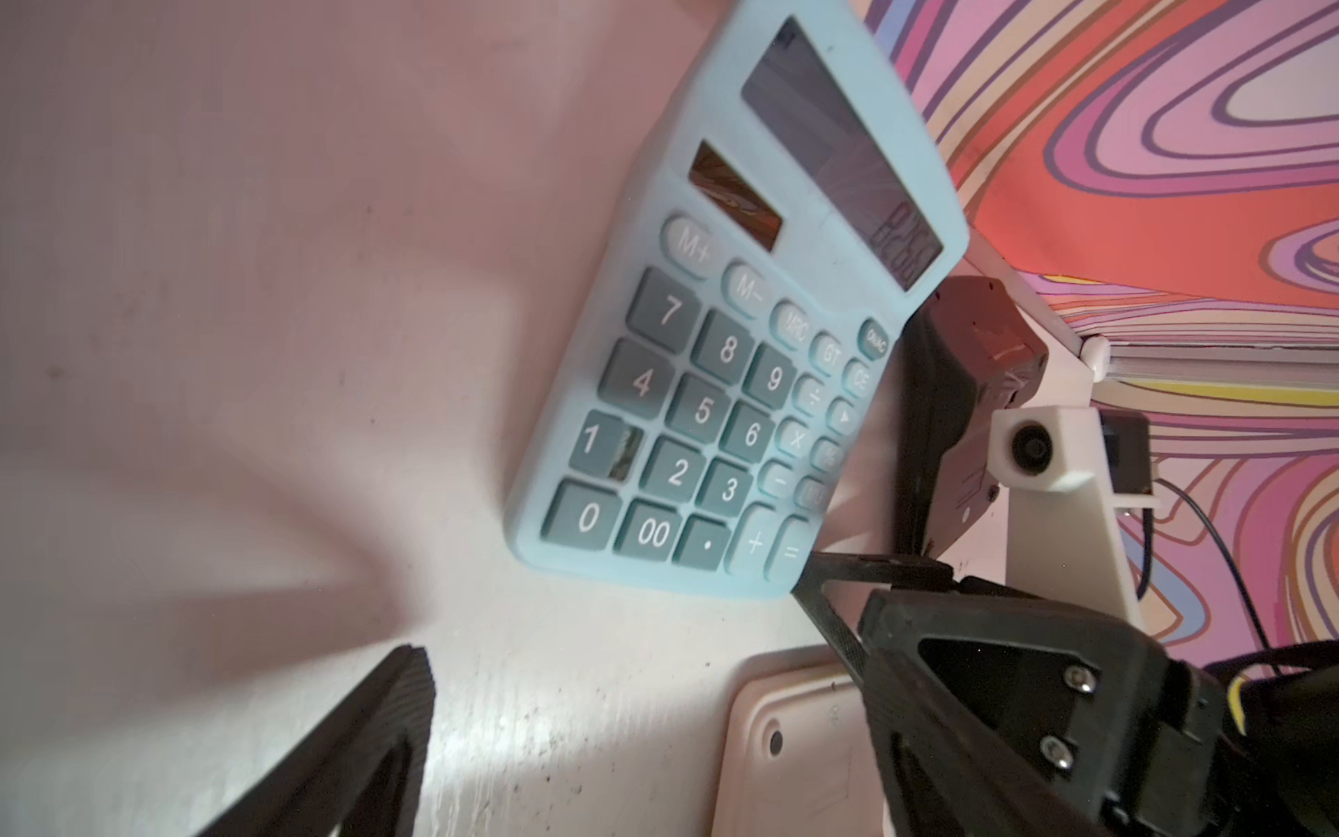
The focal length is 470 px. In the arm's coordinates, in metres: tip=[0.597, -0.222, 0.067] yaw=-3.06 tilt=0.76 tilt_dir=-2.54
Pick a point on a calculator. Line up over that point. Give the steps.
Calculator: at (788, 234)
Where the gripper would land: (564, 587)
Error right in the image ≈ 0.056 m
Error up in the image ≈ 0.093 m
Image right, in the arm's axes = (cos(yaw), sin(yaw)) = (cos(-3.06), sin(-3.06)) = (-0.997, -0.082)
Image up, in the arm's axes = (-sin(yaw), cos(yaw)) = (0.082, -0.997)
Move = error right · image right + error up · image up = 0.056 · (-0.997, -0.082) + 0.093 · (0.082, -0.997) = (-0.048, -0.097) m
Goal = tip + move = (0.597, -0.222) + (-0.048, -0.097) = (0.549, -0.319) m
Distance to move = √((-0.048)² + (-0.097)²) = 0.108 m
Lined up before the move (within 0.02 m)? 0.108 ≥ 0.02, so no
